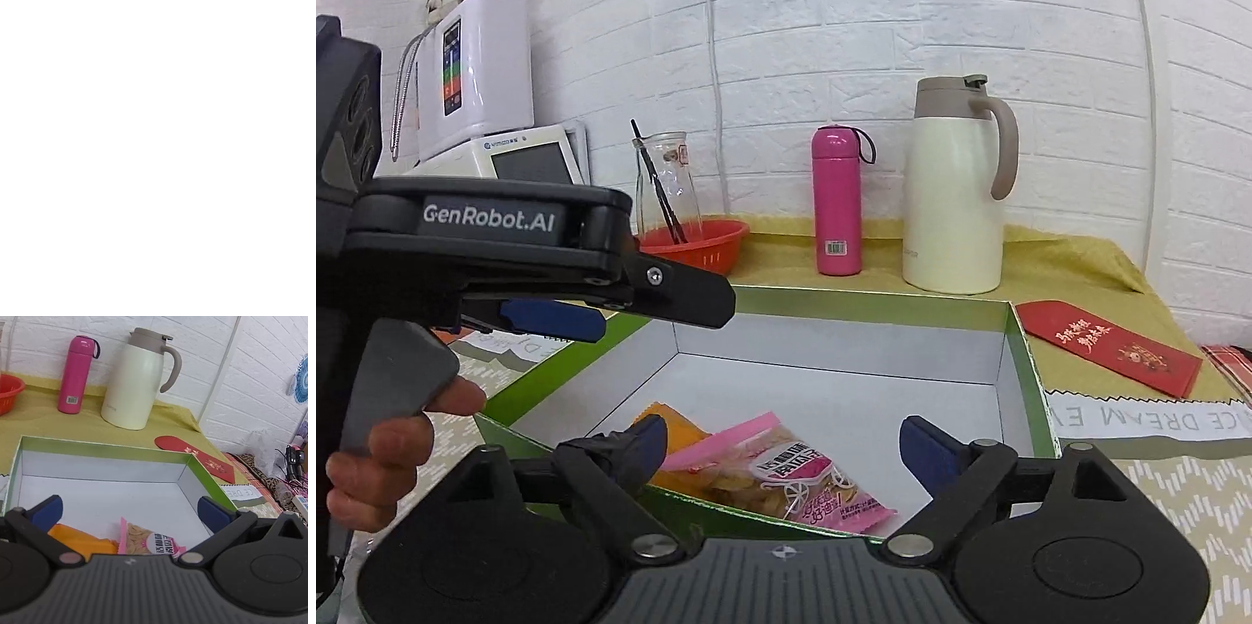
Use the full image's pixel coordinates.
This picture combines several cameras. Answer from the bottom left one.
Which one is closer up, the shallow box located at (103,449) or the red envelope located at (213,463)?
The shallow box

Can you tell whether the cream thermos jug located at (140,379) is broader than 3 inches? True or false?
True

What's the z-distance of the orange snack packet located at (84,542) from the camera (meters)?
About 0.198 meters

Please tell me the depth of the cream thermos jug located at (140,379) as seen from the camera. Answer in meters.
About 0.483 meters

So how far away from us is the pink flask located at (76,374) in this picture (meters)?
About 0.470 meters

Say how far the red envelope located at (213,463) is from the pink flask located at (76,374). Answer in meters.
About 0.414 meters

